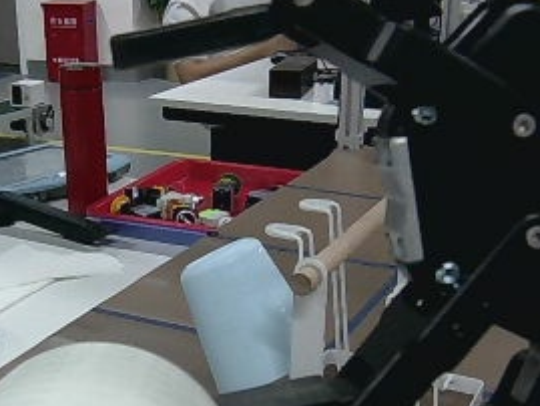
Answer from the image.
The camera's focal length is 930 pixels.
range to the spot at pixel <241, 252> (millimetres): 587
viewer distance to the spot at pixel <400, 127> (millimetres): 223
Euclidean distance the spot at pixel <434, 222> to the spot at pixel <450, 93> (millimetres): 30
